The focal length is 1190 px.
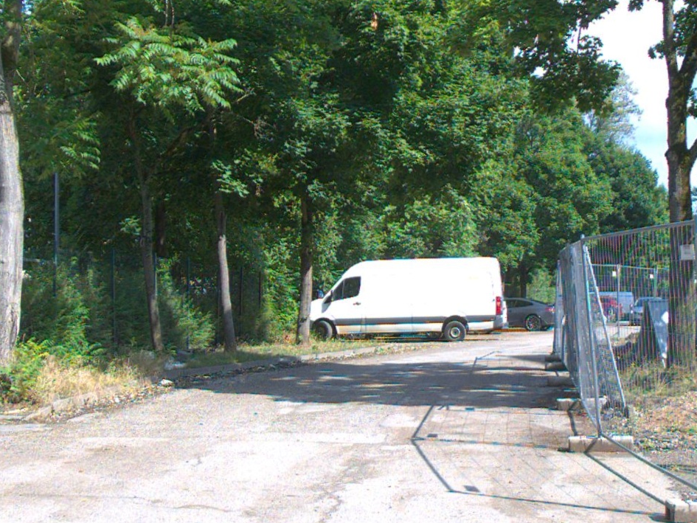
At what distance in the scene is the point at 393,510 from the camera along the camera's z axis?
28.1 feet

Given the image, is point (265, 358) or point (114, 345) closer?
point (114, 345)

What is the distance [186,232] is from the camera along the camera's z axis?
3717cm

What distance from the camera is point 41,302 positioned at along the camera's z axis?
18.1 metres

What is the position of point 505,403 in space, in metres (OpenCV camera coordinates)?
(2.09, 1.80, 15.75)

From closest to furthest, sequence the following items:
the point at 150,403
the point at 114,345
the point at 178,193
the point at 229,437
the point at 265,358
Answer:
the point at 229,437 < the point at 150,403 < the point at 114,345 < the point at 265,358 < the point at 178,193

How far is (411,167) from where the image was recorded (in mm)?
29565

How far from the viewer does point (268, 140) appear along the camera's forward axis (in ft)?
83.9

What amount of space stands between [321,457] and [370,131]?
15694 millimetres

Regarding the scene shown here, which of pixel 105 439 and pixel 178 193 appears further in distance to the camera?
pixel 178 193

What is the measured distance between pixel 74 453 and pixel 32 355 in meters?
4.06

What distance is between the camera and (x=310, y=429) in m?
13.6

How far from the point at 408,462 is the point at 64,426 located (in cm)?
483

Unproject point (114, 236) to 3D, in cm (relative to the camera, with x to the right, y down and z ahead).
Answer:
(-579, -58, 2955)

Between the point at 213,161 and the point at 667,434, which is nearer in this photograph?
the point at 667,434

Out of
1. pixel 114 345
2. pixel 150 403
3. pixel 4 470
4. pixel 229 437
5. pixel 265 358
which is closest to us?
pixel 4 470

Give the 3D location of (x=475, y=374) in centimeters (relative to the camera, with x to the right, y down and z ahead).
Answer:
(221, 186, 2064)

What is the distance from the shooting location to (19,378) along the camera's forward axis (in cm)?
1530

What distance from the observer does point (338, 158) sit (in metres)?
27.5

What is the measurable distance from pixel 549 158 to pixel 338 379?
46912 mm

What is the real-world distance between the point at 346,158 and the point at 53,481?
60.0 feet

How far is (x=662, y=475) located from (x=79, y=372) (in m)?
9.25

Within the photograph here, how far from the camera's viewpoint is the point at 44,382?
15509 mm
